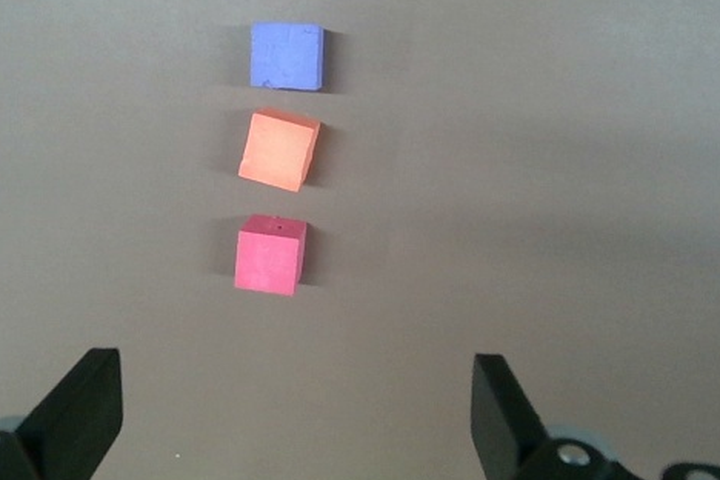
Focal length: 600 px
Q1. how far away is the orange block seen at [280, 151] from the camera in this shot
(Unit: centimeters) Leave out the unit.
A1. 56.4

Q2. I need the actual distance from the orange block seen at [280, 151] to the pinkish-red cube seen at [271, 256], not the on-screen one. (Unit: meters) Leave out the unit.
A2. 0.103

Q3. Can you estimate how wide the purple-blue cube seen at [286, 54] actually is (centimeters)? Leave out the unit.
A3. 6.8

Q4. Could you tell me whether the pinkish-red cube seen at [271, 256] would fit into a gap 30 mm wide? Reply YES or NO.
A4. NO.

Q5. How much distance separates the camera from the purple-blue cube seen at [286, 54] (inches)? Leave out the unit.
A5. 21.5

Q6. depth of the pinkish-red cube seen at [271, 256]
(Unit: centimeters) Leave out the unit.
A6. 58.0

